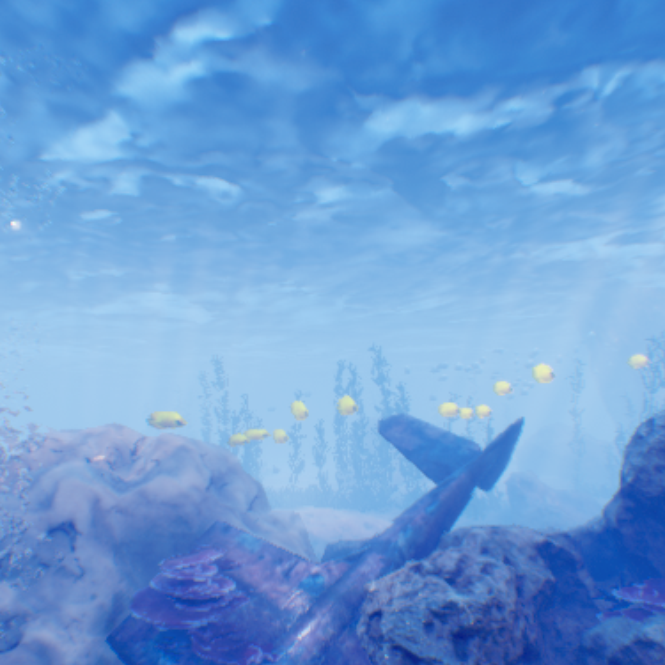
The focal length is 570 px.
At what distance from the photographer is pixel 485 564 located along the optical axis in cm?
705

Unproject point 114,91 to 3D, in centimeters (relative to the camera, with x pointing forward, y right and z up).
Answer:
(1487, -547, 591)

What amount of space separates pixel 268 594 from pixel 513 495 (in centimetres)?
2004

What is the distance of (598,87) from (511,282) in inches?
834

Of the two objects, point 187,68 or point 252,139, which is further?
point 252,139

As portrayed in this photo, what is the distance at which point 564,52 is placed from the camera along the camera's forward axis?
14039mm

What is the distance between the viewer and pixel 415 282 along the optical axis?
115 ft

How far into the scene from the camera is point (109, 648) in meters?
7.88

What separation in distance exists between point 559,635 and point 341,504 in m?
20.8

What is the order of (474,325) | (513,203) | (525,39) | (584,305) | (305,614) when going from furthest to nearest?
(474,325)
(584,305)
(513,203)
(525,39)
(305,614)

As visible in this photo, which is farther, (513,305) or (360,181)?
(513,305)

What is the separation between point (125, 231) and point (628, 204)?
2080 centimetres

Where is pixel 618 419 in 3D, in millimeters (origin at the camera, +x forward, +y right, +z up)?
(43411, 21924, -6927)

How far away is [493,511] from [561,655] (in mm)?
19742

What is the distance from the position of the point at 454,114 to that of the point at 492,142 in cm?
226

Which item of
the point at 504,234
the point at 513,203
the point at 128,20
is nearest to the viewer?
the point at 128,20

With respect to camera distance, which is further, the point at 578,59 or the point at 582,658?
the point at 578,59

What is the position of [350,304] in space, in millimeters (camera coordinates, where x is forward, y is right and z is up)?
(40682, 1244, 1744)

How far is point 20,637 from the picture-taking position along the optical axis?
24.9 ft

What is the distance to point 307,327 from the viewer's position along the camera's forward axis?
49.5 m

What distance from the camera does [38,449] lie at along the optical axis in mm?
12291

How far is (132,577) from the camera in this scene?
9.30 meters

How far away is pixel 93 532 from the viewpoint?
9.41 metres
